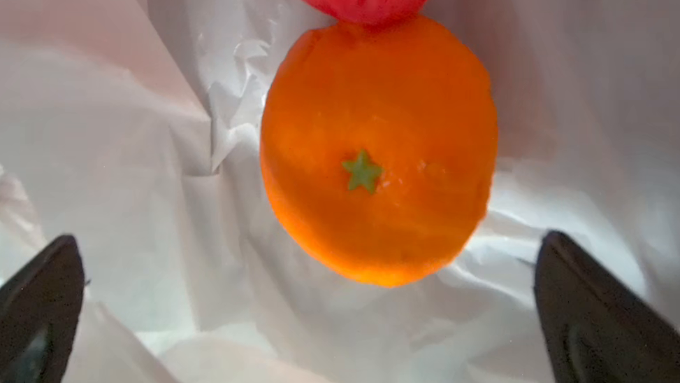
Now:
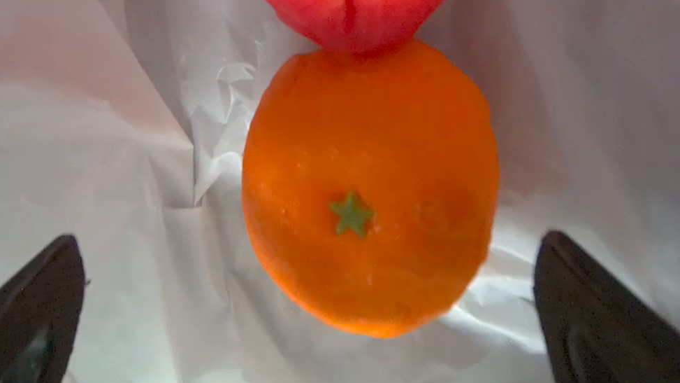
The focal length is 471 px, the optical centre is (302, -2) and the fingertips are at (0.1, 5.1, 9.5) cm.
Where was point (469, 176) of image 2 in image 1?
[470, 138]
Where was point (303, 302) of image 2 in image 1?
[316, 252]
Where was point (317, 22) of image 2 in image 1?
out of view
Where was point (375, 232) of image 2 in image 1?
[383, 187]
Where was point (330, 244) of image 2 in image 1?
[341, 199]
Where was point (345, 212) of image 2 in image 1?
[356, 169]
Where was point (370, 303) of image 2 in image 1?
[378, 252]
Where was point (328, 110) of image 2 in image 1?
[341, 77]
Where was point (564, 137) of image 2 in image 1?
[559, 107]
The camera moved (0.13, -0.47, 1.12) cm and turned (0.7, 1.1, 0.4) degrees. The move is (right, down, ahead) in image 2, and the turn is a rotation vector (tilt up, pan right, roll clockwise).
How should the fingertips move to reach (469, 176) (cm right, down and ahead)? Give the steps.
Match in image 1: (470, 138)
Lens distortion: small
With the camera's turn undone = (470, 138) rotated by (-0.7, -1.1, -0.4) degrees = (461, 142)
Shift in y = 142 − 176 = -34 px
Pixels from centre = 142 − (-2) = 144 px
Depth = (focal length × move down − pixels from centre × move ahead) / shift = (471 × (-0.47) − 144 × 1.12) / (-34) = (-221.37 − 161.28) / (-34) = -382.65 / (-34) = 11.3 cm
Right of the camera ≈ 4.0 cm
Down from the camera ≈ 3.9 cm
From the fingertips = (right, down, depth) − fingertips = (4.0, 3.9, 11.3) − (0.1, 5.1, 9.5) = (3.9, -1.2, 1.8) cm
Between the fingers? no
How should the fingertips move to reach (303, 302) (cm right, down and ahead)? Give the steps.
Match in image 1: (316, 252)
Lens distortion: small
With the camera's turn undone = (316, 252) rotated by (-0.7, -1.1, -0.4) degrees = (309, 259)
Shift in y = 259 − 302 = -43 px
Pixels from centre = 259 − (-2) = 261 px
Depth = (focal length × move down − pixels from centre × move ahead) / shift = (471 × (-0.47) − 261 × 1.12) / (-43) = (-221.37 − 292.32) / (-43) = -513.69 / (-43) = 11.9 cm
Right of the camera ≈ 0.0 cm
Down from the camera ≈ 7.2 cm
From the fingertips = (right, down, depth) − fingertips = (0.0, 7.2, 11.9) − (0.1, 5.1, 9.5) = (-0.1, 2.1, 2.4) cm
Between the fingers? no
